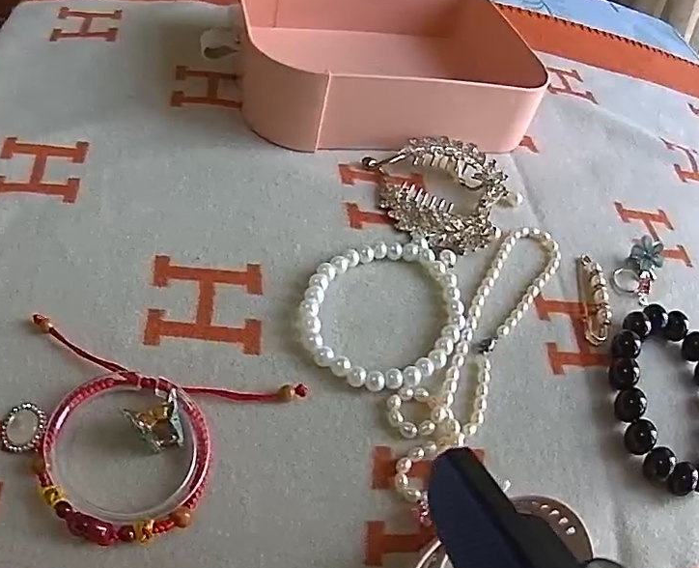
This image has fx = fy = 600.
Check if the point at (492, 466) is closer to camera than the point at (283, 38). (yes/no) Yes
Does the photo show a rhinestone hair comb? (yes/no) Yes
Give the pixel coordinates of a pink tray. (413, 111)
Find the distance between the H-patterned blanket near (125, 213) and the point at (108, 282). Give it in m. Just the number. 0.039
